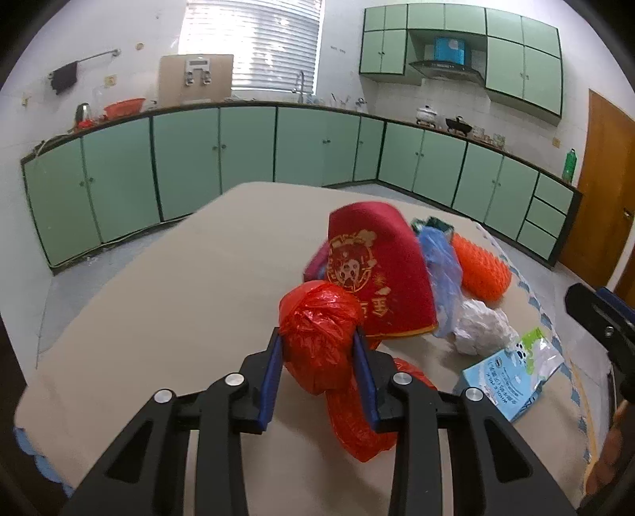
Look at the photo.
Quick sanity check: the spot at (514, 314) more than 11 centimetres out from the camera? Yes.
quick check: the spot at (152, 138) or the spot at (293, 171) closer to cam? The spot at (152, 138).
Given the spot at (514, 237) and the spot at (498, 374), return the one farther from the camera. The spot at (514, 237).
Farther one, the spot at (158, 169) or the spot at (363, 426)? The spot at (158, 169).
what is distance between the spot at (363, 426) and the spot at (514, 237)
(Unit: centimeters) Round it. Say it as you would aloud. Two hundred thirty-three centimetres.
